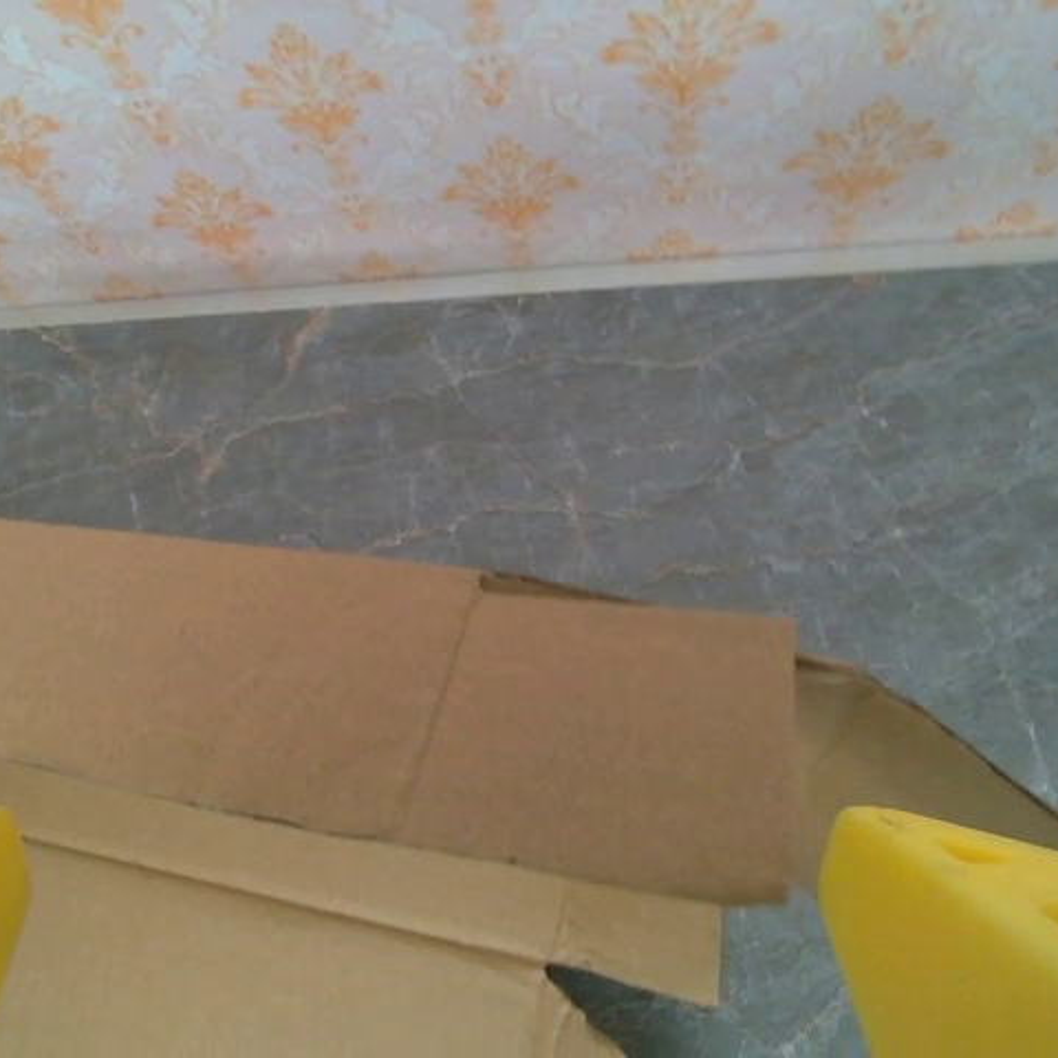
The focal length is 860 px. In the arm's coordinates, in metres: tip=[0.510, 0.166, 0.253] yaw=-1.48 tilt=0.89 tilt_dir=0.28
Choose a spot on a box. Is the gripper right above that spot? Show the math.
Box: at (327, 794)
Where the gripper would land: (467, 856)
Offset right in the image ≈ -0.021 m
Offset up in the image ≈ 0.009 m
Image right, in the arm's axes = (cos(yaw), sin(yaw)) = (cos(-1.48), sin(-1.48)) = (0.091, -0.996)
Image up, in the arm's axes = (-sin(yaw), cos(yaw)) = (0.996, 0.091)
Move = offset right * image right + offset up * image up = -0.021 * (0.091, -0.996) + 0.009 * (0.996, 0.091) = (0.007, 0.022) m
Goal = tip + move = (0.510, 0.166) + (0.007, 0.022) = (0.517, 0.188) m
Length of the move = sqrt(0.007^2 + 0.022^2) = 0.023 m
Lined up (within 0.02 m)? 0.023 >= 0.02, so no
